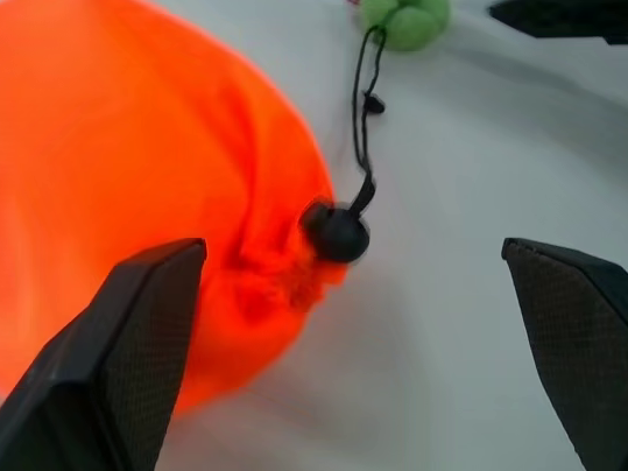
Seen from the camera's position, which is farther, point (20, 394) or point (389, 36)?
point (389, 36)

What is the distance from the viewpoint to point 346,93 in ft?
0.735

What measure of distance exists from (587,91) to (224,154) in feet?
0.813

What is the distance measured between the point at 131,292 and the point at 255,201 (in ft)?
0.205

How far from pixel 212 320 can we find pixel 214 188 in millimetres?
37

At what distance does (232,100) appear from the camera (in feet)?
0.471

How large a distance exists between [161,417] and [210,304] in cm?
3.8

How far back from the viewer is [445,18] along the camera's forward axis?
0.889 ft

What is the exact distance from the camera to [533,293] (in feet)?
0.305

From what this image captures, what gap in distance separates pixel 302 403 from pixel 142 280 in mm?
67

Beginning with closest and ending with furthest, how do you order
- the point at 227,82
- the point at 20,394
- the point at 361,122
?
the point at 20,394, the point at 227,82, the point at 361,122

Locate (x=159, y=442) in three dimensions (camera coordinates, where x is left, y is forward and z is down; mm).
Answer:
(25, 75, 34)

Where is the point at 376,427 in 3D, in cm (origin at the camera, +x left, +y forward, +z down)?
(-1.7, 12.8, 5.3)

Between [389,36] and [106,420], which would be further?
[389,36]

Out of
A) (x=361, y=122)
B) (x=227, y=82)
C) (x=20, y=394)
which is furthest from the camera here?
(x=361, y=122)

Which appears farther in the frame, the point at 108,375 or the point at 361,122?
the point at 361,122

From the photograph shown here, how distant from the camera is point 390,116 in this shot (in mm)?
220

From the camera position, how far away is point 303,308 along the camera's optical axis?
0.124 meters

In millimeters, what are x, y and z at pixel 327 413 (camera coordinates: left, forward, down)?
(-4, 125, 48)

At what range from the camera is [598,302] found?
0.234ft

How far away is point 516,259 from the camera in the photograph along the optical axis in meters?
0.099

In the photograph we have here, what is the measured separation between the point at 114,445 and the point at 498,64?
0.282 metres

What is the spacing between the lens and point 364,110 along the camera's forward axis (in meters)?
0.216
